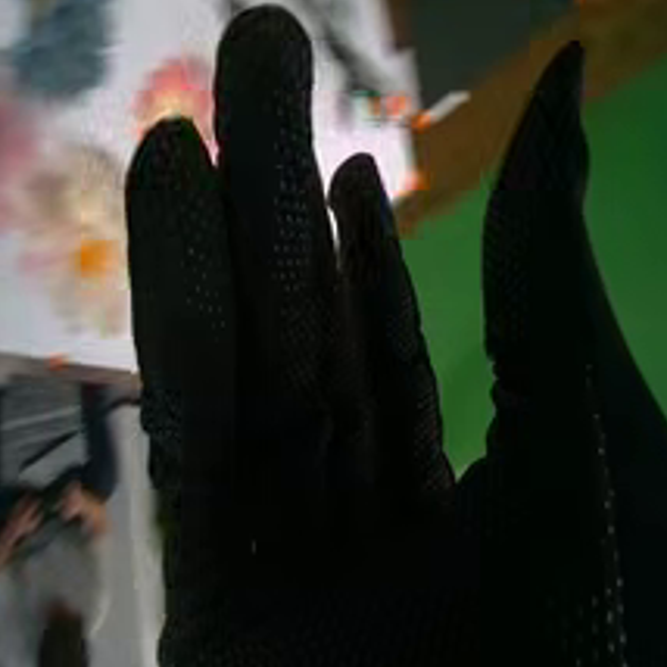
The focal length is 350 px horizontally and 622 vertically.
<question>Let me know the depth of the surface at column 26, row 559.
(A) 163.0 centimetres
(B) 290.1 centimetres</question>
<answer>(A) 163.0 centimetres</answer>
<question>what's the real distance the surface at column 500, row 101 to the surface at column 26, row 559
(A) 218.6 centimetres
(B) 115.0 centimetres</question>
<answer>(A) 218.6 centimetres</answer>
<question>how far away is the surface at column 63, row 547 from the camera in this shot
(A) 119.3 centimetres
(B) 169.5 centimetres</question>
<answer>(B) 169.5 centimetres</answer>
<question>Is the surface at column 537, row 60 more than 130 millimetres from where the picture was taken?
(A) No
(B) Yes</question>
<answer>(B) Yes</answer>
